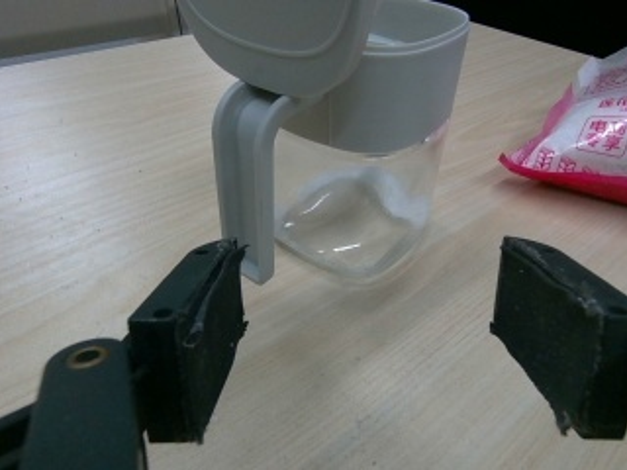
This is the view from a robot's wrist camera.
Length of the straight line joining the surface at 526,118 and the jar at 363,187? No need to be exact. The distance separating the surface at 526,118 and the jar at 363,187 is roughly 18 centimeters.
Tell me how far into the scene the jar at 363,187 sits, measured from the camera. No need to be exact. Looking through the camera, the jar at 363,187 is about 25 centimeters away.
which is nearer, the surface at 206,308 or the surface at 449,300 Comparing how far the surface at 206,308 and the surface at 449,300 are from the camera, the nearer is the surface at 206,308.
